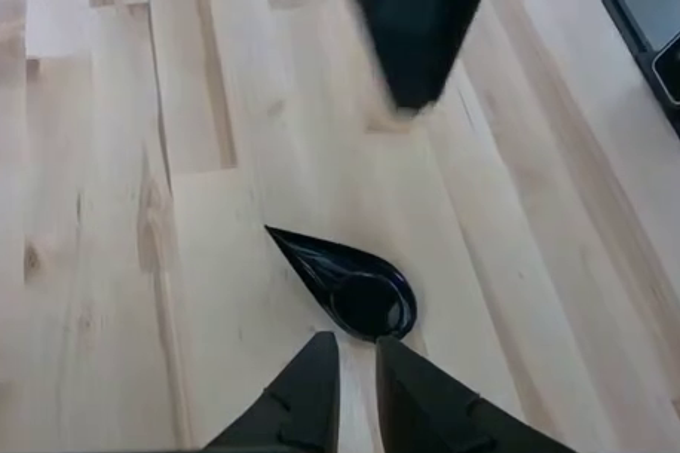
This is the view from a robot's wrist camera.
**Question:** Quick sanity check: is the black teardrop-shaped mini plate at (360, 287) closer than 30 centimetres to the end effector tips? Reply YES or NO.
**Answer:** YES

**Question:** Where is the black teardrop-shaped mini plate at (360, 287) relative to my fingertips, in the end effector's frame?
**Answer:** right 1.3 centimetres; down 4.8 centimetres; forward 16.1 centimetres

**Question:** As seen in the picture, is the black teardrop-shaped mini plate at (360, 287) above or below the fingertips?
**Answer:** above

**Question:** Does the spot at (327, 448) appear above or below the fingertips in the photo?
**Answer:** below

